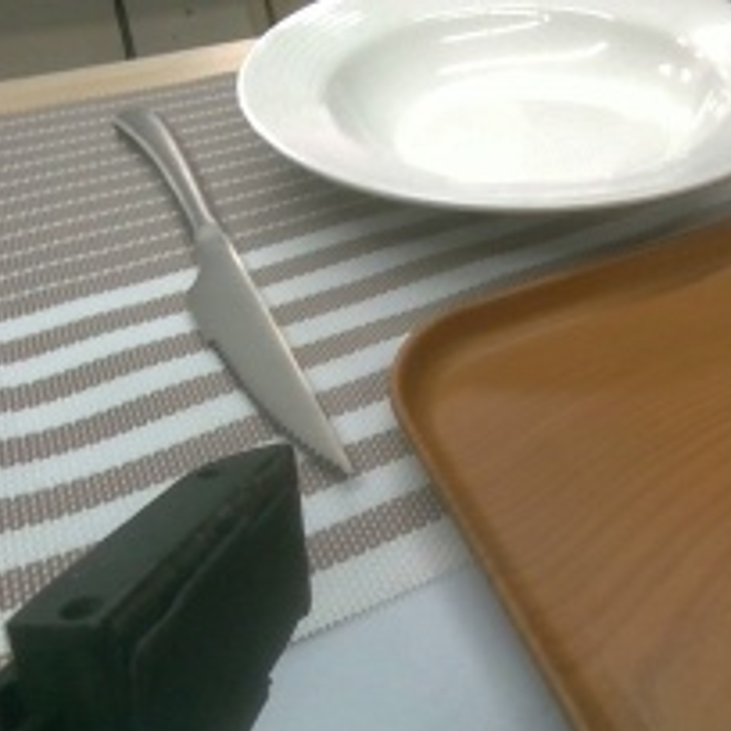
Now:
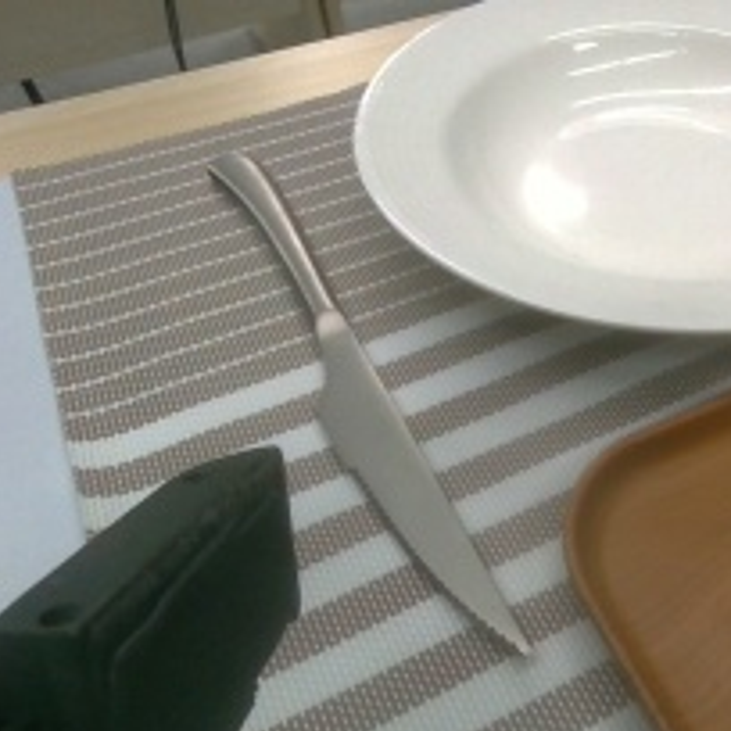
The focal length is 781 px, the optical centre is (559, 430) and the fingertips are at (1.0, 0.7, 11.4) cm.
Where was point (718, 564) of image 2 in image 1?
[537, 409]
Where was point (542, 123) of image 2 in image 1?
[416, 81]
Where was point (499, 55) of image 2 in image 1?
[378, 24]
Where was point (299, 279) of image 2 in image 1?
[183, 202]
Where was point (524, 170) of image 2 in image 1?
[400, 118]
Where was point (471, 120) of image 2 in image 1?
[351, 74]
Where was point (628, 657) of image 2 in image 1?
[445, 480]
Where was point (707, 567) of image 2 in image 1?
[527, 412]
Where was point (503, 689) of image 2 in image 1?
[328, 507]
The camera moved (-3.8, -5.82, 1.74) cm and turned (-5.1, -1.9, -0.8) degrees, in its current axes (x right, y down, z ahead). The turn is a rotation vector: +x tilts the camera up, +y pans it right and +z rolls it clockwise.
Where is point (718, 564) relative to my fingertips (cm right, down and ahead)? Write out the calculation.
Same point in image 1: (537, 409)
Lens distortion: small
Corrected for the turn = (537, 409) rotated by (5.1, 1.9, 0.8) degrees = (564, 339)
Disparity in y = 339 − 564 = -225 px
Pixels from centre = 339 − 430 = -91 px
Depth = (focal length × move down − pixels from centre × move ahead) ÷ disparity = (781 × (-5.82) − (-91) × 1.74) ÷ (-225) = (-4545.42 − (-158.34)) ÷ (-225) = -4387.08 ÷ (-225) = 19.5 cm
Right of the camera = (x − centre x) × depth ÷ focal length = (718 − 559) × 19.5 ÷ 781 = 4.0 cm
Down from the camera = (y − centre y) × depth ÷ focal length = (564 − 430) × 19.5 ÷ 781 = 3.3 cm
From the fingertips = (right, down, depth) − fingertips = (4.0, 3.3, 19.5) − (1.0, 0.7, 11.4) = (3.0, 2.6, 8.1) cm
Between the fingers? no
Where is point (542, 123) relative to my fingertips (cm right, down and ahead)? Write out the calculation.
Same point in image 1: (416, 81)
Lens distortion: small
Corrected for the turn = (416, 81) rotated by (5.1, 1.9, 0.8) degrees = (442, -6)
Disparity in y = -6 − 123 = -129 px
Pixels from centre = -6 − 430 = -436 px
Depth = (focal length × move down − pixels from centre × move ahead) ÷ disparity = (781 × (-5.82) − (-436) × 1.74) ÷ (-129) = (-4545.42 − (-758.64)) ÷ (-129) = -3786.78 ÷ (-129) = 29.4 cm
Right of the camera = (x − centre x) × depth ÷ focal length = (542 − 559) × 29.4 ÷ 781 = -0.6 cm
Down from the camera = (y − centre y) × depth ÷ focal length = (123 − 430) × 29.4 ÷ 781 = -11.6 cm
From the fingertips = (right, down, depth) − fingertips = (-0.6, -11.6, 29.4) − (1.0, 0.7, 11.4) = (-1.6, -12.3, 18.0) cm
Between the fingers? no
